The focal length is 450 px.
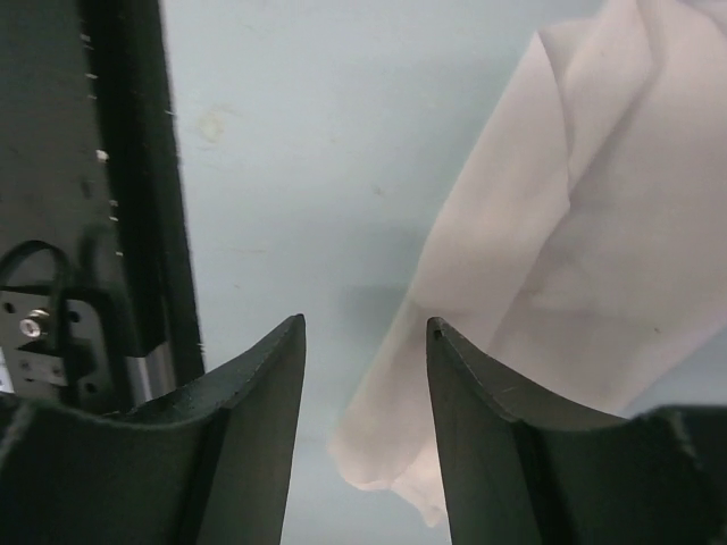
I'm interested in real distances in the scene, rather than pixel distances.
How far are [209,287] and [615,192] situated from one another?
0.553 ft

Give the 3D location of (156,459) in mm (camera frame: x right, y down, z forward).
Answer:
(-23, 20, 48)

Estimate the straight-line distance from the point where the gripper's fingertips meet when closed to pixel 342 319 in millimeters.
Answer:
43

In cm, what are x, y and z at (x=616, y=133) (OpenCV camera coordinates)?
(8.1, -4.7, 14.4)

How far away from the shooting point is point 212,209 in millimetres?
190

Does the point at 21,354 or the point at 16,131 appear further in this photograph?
the point at 21,354

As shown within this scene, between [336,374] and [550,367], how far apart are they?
3.57 inches

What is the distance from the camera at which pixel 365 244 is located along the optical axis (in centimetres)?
17.8

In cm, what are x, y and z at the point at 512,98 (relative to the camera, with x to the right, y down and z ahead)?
(4.9, -6.0, 14.9)

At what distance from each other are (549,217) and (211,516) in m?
0.137

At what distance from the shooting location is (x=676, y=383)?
0.546ft

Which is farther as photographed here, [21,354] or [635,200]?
[21,354]

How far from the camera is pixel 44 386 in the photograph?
0.242 m

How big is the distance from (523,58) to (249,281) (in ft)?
0.450

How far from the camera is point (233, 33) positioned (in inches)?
6.47

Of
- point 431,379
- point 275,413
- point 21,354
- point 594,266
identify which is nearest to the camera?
point 275,413

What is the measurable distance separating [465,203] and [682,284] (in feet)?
0.263

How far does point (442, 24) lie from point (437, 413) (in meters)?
0.125

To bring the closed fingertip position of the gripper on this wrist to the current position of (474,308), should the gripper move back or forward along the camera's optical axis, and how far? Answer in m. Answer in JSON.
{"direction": "forward", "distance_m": 0.022}

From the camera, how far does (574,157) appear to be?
150 mm

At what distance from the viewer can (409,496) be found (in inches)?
8.44

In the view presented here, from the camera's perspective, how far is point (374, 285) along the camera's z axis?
7.21 inches

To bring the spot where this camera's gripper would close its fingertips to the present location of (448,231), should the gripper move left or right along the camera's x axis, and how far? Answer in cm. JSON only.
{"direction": "right", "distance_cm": 3.1}

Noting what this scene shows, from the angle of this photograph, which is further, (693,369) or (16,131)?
(16,131)

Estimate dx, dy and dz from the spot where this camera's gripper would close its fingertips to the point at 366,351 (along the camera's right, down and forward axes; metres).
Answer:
(0.000, 0.016, 0.045)

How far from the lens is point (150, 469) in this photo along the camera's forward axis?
0.164 feet

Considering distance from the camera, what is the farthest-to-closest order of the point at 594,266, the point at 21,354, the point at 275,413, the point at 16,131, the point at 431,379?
the point at 21,354 > the point at 16,131 > the point at 594,266 > the point at 431,379 > the point at 275,413
